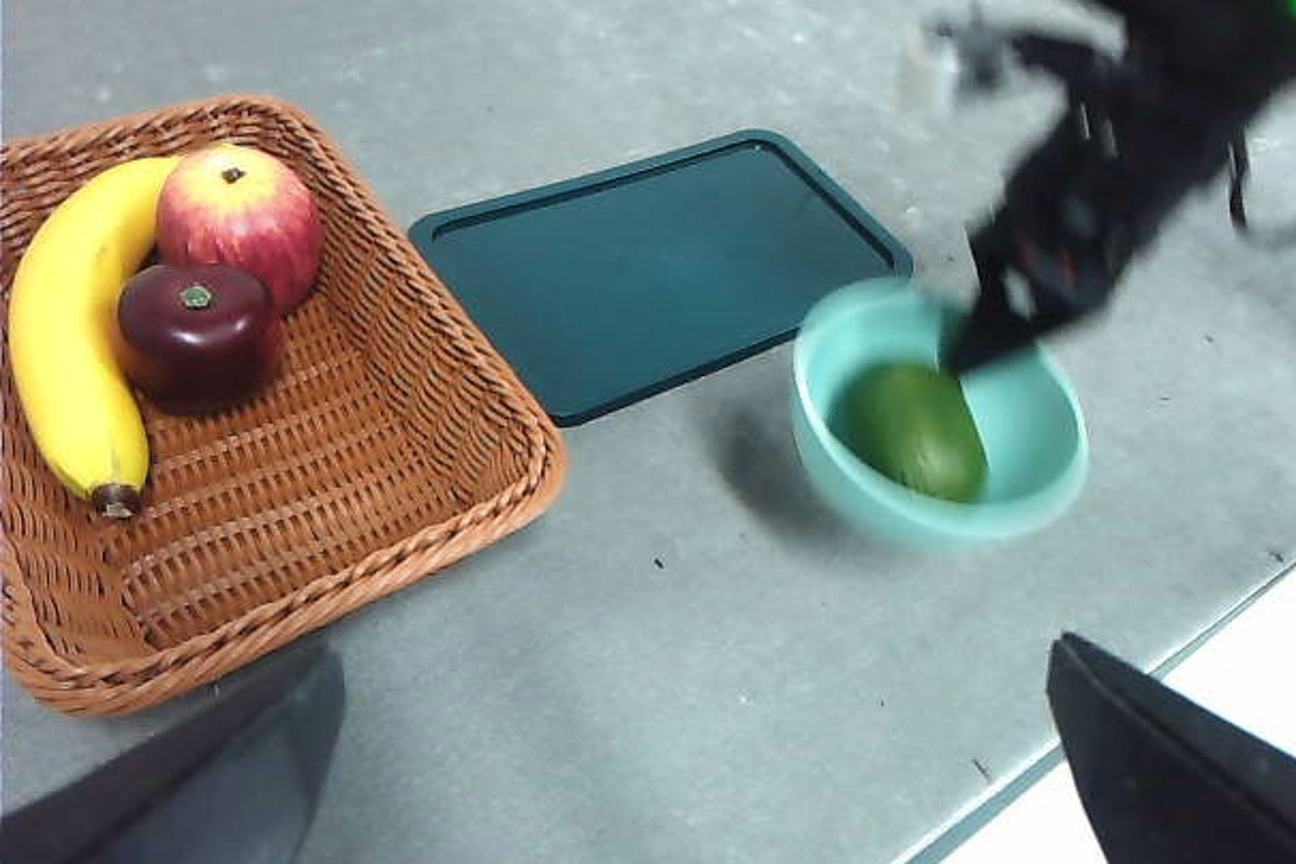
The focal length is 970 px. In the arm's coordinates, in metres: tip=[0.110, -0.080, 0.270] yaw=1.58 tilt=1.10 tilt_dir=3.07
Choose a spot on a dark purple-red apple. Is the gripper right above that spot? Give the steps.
Dark purple-red apple: at (199, 324)
Where the gripper would land: below the picture
Gap right in the picture ≈ -0.175 m
Gap up in the picture ≈ 0.232 m
Picture right, in the arm's axes = (cos(yaw), sin(yaw)) = (cos(1.58), sin(1.58)) = (-0.009, 1.000)
Picture up, in the arm's axes = (-sin(yaw), cos(yaw)) = (-1.000, -0.009)
Move = gap right × picture right + gap up × picture up = -0.175 × (-0.009, 1.000) + 0.232 × (-1.000, -0.009) = (-0.230, -0.177) m
Goal = tip + move = (0.110, -0.080) + (-0.230, -0.177) = (-0.120, -0.257) m
Length of the move = √((-0.230)² + (-0.177)²) = 0.290 m
Lined up (within 0.02 m)? 0.290 ≥ 0.02, so no
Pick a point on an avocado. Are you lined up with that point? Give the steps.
Avocado: at (916, 426)
Where the gripper would land: below the picture
Gap right in the picture ≈ 0.118 m
Gap up in the picture ≈ 0.216 m
Picture right, in the arm's axes = (cos(yaw), sin(yaw)) = (cos(1.58), sin(1.58)) = (-0.009, 1.000)
Picture up, in the arm's axes = (-sin(yaw), cos(yaw)) = (-1.000, -0.009)
Move = gap right × picture right + gap up × picture up = 0.118 × (-0.009, 1.000) + 0.216 × (-1.000, -0.009) = (-0.217, 0.116) m
Goal = tip + move = (0.110, -0.080) + (-0.217, 0.116) = (-0.107, 0.036) m
Length of the move = √((-0.217)² + 0.116²) = 0.246 m
Lined up (within 0.02 m)? 0.246 ≥ 0.02, so no
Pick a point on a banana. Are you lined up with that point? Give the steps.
Banana: at (75, 336)
Where the gripper would land: below the picture
Gap right in the picture ≈ -0.226 m
Gap up in the picture ≈ 0.233 m
Picture right, in the arm's axes = (cos(yaw), sin(yaw)) = (cos(1.58), sin(1.58)) = (-0.009, 1.000)
Picture up, in the arm's axes = (-sin(yaw), cos(yaw)) = (-1.000, -0.009)
Move = gap right × picture right + gap up × picture up = -0.226 × (-0.009, 1.000) + 0.233 × (-1.000, -0.009) = (-0.231, -0.228) m
Goal = tip + move = (0.110, -0.080) + (-0.231, -0.228) = (-0.121, -0.308) m
Length of the move = √((-0.231)² + (-0.228)²) = 0.325 m
Lined up (within 0.02 m)? 0.325 ≥ 0.02, so no
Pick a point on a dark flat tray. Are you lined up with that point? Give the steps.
Dark flat tray: at (661, 259)
Where the gripper would land: below the picture
Gap right in the picture ≈ 0.014 m
Gap up in the picture ≈ 0.385 m
Picture right, in the arm's axes = (cos(yaw), sin(yaw)) = (cos(1.58), sin(1.58)) = (-0.009, 1.000)
Picture up, in the arm's axes = (-sin(yaw), cos(yaw)) = (-1.000, -0.009)
Move = gap right × picture right + gap up × picture up = 0.014 × (-0.009, 1.000) + 0.385 × (-1.000, -0.009) = (-0.385, 0.011) m
Goal = tip + move = (0.110, -0.080) + (-0.385, 0.011) = (-0.275, -0.069) m
Length of the move = √((-0.385)² + 0.011²) = 0.385 m
Lined up (within 0.02 m)? 0.385 ≥ 0.02, so no
